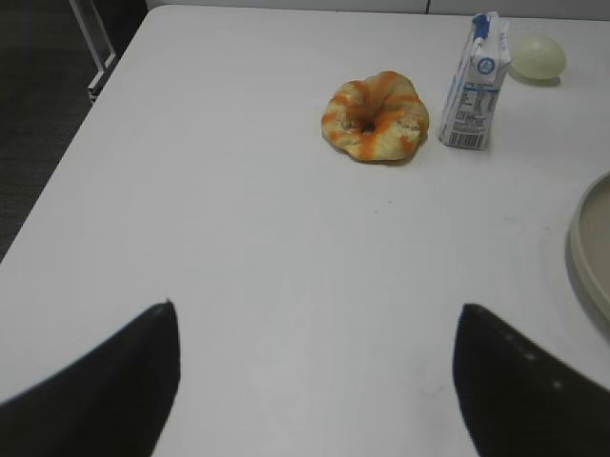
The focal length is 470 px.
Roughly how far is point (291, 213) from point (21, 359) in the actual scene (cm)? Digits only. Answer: 23.9
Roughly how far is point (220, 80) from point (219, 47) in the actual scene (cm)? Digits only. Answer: 7.4
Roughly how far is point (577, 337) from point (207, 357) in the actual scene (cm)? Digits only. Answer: 28.8
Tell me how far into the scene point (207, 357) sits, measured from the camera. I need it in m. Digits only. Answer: 0.348
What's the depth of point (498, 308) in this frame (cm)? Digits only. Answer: 38.6
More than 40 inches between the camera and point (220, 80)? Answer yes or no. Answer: No.
